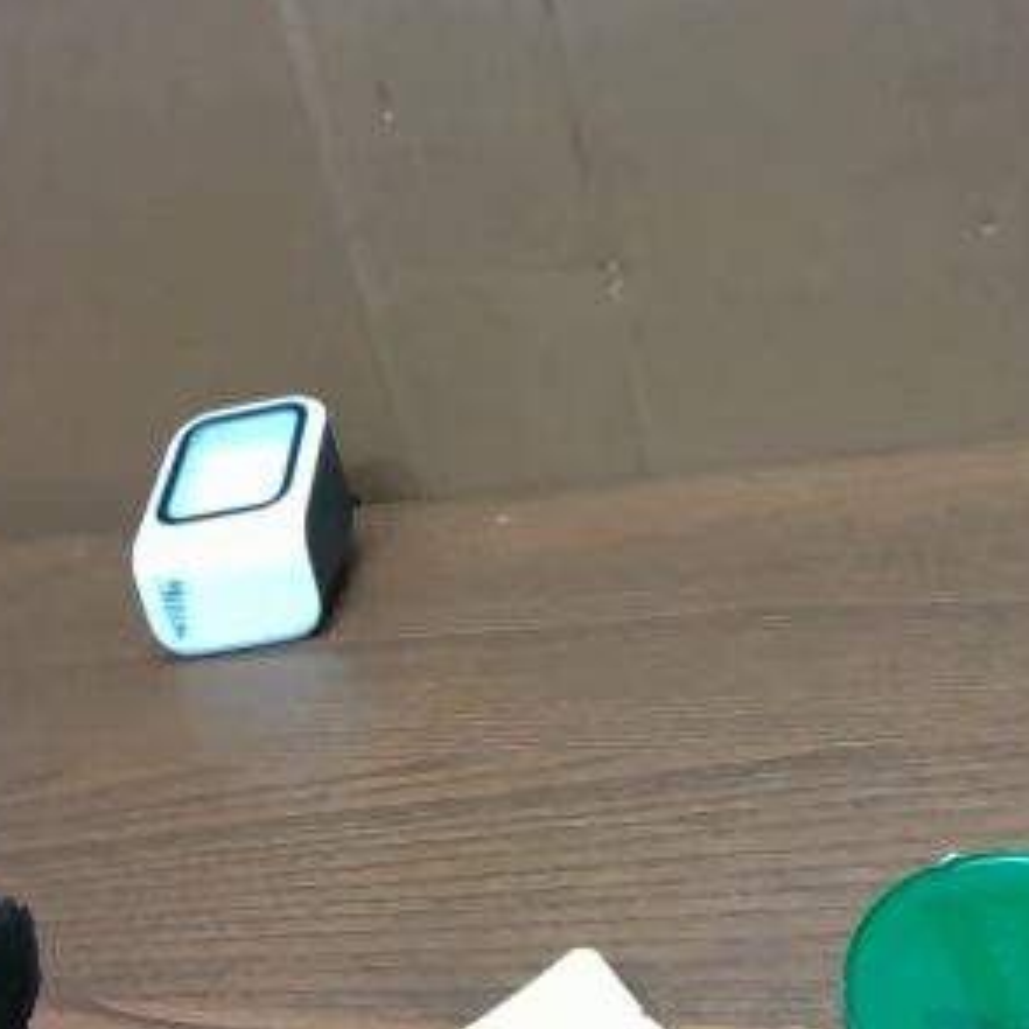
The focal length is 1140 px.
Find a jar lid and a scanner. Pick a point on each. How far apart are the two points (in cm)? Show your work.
Jar lid: pixel (1009, 999), depth ≈ 19.7 cm
Scanner: pixel (243, 526), depth ≈ 54.6 cm
Gap across the image ≈ 26.1 cm
Depth gap = 54.6 − 19.7 = 34.9 cm
Distance = √(gap across the image² + depth gap²) = √(26.1² + 34.9²) = 43.6 cm
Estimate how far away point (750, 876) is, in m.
0.35
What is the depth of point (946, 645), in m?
0.44
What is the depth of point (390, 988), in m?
0.34
